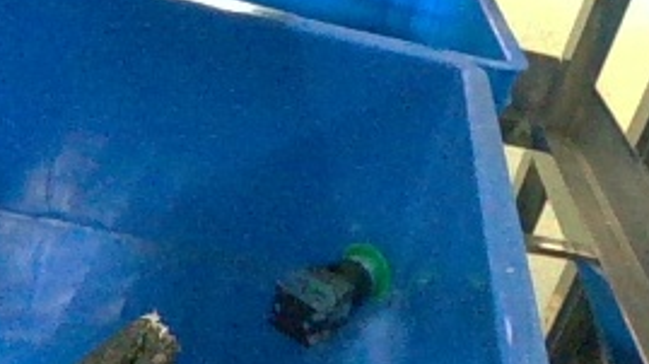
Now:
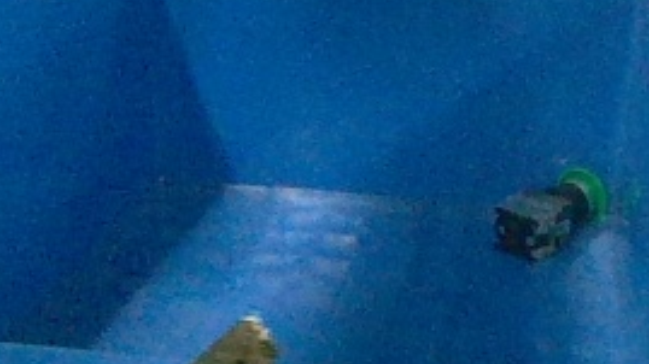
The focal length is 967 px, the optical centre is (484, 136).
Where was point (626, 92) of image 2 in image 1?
[425, 178]
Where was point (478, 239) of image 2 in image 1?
[253, 307]
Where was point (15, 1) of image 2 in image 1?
out of view
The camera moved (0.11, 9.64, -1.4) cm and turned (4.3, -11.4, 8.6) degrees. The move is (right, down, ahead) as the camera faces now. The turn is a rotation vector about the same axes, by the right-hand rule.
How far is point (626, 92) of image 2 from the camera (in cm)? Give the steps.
Same point in image 1: (425, 178)
Lens distortion: small
Without the rotation = (425, 178) rotated by (-4.3, 11.4, -8.6) degrees = (631, 246)
Parallax in y = 246 - 92 = 154 px
Pixels from centre = 246 - 136 = 110 px
Depth = (focal length * move down - pixels from centre * move ahead) / parallax = (967 * 9.64 - 110 * (-1.4)) / 154 = (9321.88 - (-154)) / 154 = 9475.88 / 154 = 61.5 cm
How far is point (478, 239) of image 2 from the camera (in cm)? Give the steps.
Same point in image 1: (253, 307)
Lens distortion: small
Without the rotation = (253, 307) rotated by (-4.3, 11.4, -8.6) degrees = (480, 396)
Parallax in y = 396 - 239 = 157 px
Pixels from centre = 396 - 136 = 260 px
Depth = (focal length * move down - pixels from centre * move ahead) / parallax = (967 * 9.64 - 260 * (-1.4)) / 157 = (9321.88 - (-364)) / 157 = 9685.88 / 157 = 61.7 cm
